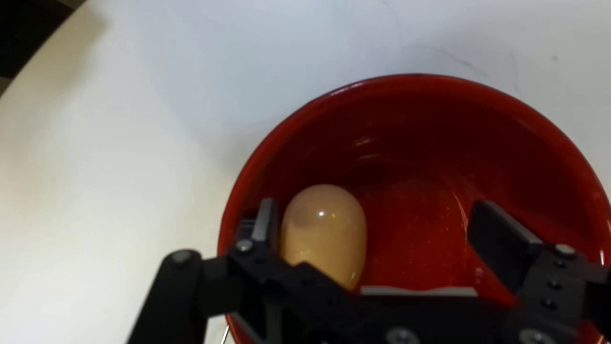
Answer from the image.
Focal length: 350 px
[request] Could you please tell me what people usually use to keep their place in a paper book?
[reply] A bookmark
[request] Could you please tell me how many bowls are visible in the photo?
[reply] There is one bowl.
[request] Not the pixel distance, the real one: how far is the spot at (545, 85) from the spot at (584, 95)? (Unit: millimetres) Roughly is fine.
[reply] 22mm or so.
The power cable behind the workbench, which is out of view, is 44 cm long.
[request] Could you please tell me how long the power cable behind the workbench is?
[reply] 44 cm
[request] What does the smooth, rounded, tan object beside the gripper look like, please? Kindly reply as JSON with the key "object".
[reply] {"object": "egg"}
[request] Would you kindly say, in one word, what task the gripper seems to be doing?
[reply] Grasping
